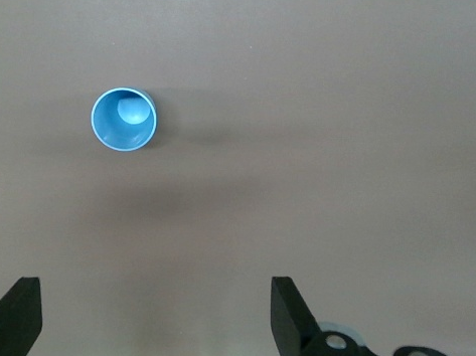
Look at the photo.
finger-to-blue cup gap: 423 mm
